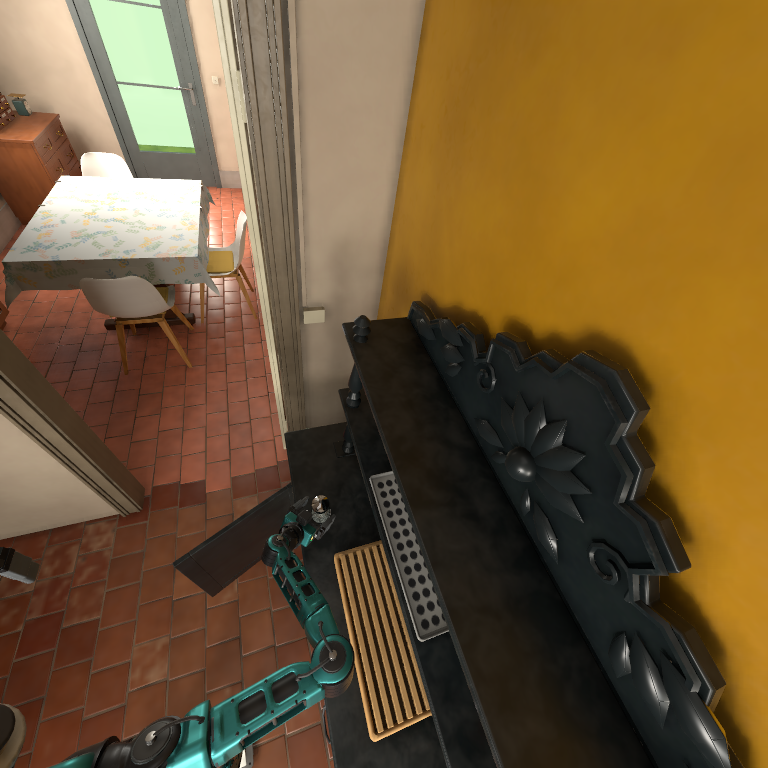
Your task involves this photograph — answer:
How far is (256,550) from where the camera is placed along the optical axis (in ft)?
5.181

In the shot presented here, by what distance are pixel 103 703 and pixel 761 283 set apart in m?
2.383

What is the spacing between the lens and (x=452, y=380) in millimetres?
782

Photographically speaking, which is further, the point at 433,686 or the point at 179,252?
the point at 179,252

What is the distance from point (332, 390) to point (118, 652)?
5.007 ft

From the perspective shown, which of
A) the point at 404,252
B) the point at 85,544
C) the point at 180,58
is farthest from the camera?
the point at 180,58

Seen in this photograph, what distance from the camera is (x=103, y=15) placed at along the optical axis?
4575 mm

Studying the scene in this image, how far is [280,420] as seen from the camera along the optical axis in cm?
205.5

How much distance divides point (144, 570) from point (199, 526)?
0.301 metres

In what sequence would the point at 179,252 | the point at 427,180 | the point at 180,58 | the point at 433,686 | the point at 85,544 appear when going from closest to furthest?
the point at 433,686 < the point at 427,180 < the point at 85,544 < the point at 179,252 < the point at 180,58

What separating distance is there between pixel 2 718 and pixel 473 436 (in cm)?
75.3

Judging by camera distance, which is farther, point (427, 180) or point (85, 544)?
point (85, 544)

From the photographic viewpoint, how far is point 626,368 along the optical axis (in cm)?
41.2

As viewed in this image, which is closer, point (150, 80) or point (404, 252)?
point (404, 252)

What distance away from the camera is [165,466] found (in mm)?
2135

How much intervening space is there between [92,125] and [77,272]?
327.7 cm

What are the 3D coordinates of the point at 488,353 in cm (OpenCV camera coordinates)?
(19.1, -5.6, 62.4)

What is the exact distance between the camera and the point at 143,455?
216.2cm

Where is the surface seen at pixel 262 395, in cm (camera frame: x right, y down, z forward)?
(-92.3, 8.7, 259.3)

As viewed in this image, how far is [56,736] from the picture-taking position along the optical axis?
136.4 centimetres

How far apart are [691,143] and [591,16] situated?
9.04 inches

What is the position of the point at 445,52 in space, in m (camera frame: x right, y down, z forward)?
(0.128, -0.691, 0.712)

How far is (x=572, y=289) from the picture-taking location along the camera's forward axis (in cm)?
50.2
